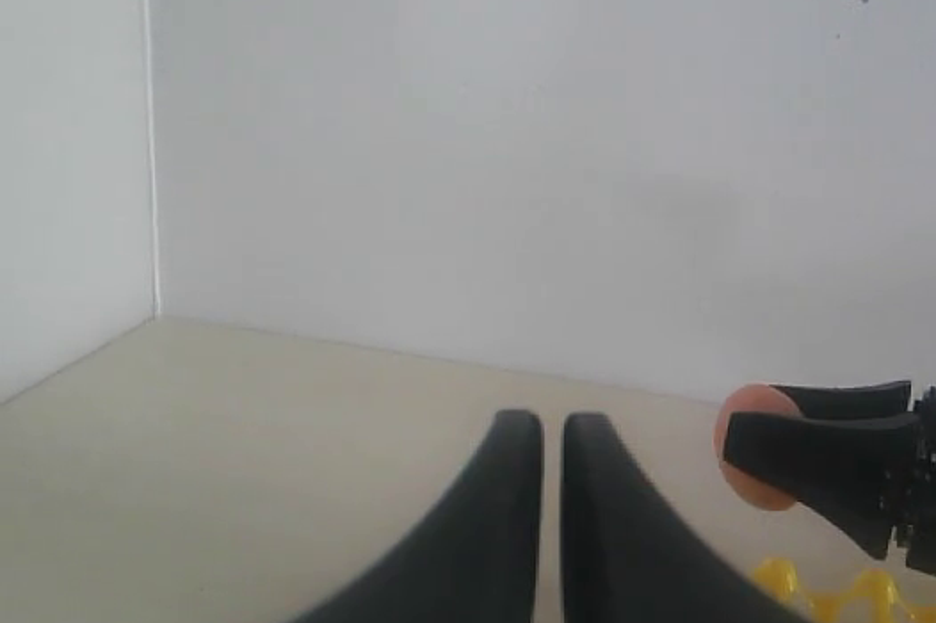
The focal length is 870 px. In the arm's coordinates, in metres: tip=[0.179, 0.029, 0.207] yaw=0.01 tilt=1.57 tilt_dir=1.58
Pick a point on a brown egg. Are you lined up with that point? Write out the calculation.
Brown egg: at (769, 497)
Spot straight below the gripper: below the picture
Error right in the picture ≈ 0.096 m
Error up in the picture ≈ 0.206 m
Picture right, in the arm's axes = (cos(yaw), sin(yaw)) = (cos(0.01), sin(0.01)) = (1.000, 0.010)
Picture up, in the arm's axes = (-sin(yaw), cos(yaw)) = (-0.010, 1.000)
Move = error right × picture right + error up × picture up = 0.096 × (1.000, 0.010) + 0.206 × (-0.010, 1.000) = (0.094, 0.207) m
Target = tip + move = (0.179, 0.029) + (0.094, 0.207) = (0.273, 0.236) m
Distance to move = √(0.094² + 0.207²) = 0.227 m
Lined up (within 0.02 m)? 0.227 ≥ 0.02, so no
